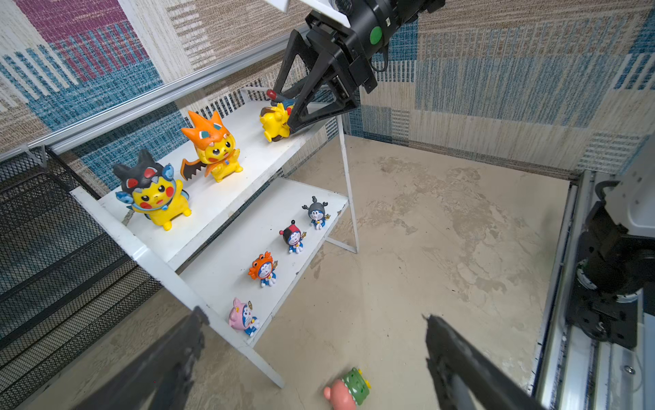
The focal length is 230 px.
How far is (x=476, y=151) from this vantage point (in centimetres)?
71.3

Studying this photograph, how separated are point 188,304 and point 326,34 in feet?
0.905

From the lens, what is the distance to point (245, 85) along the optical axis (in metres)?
0.663

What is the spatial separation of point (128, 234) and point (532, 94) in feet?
2.649

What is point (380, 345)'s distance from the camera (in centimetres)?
40.5

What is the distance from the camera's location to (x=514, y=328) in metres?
0.378

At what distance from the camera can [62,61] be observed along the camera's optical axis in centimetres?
40.0

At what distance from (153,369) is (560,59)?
2.557 feet

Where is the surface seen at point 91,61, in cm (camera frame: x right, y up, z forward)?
(-41.5, 23.7, 42.6)

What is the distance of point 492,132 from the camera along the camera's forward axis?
651 mm

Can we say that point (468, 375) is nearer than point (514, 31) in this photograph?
Yes

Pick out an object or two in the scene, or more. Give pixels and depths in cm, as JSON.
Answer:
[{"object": "pink-and-green toy", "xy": [349, 388], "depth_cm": 34.1}]

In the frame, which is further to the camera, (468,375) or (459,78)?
(459,78)

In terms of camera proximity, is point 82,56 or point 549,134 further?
point 549,134

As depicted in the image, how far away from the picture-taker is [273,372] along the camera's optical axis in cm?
35.3

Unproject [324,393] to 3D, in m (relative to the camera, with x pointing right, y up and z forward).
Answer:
(0.016, -0.281, 0.352)

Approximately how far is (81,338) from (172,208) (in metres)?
0.593

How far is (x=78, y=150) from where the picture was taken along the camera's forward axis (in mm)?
455
